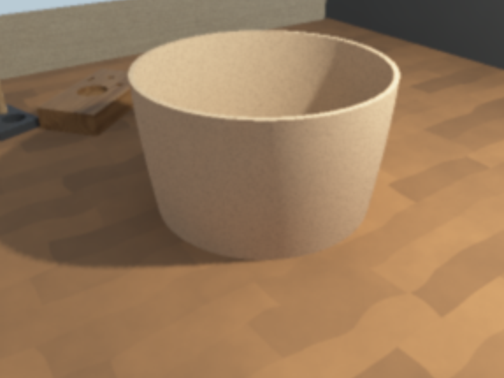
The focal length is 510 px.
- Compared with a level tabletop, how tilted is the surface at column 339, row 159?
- 85°
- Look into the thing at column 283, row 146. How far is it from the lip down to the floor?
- 120 millimeters
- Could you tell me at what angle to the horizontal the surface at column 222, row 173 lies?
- 85°
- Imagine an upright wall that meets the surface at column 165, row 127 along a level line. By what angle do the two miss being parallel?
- 3°
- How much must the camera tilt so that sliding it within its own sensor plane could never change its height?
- 58°
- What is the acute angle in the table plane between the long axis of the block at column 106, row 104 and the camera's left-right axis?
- 74°
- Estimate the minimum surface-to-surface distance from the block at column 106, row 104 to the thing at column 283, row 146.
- 123 millimeters
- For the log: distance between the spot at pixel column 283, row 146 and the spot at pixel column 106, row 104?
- 332 millimeters
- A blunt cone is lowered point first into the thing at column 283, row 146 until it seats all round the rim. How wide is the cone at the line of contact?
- 211 millimeters
